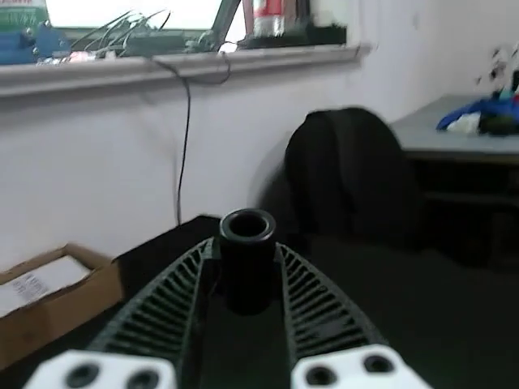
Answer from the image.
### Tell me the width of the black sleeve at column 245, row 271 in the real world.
Probably around 0.7in.

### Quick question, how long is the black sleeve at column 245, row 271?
Best guess, 1.5in.

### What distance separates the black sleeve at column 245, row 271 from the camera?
It's about 4.7in away.

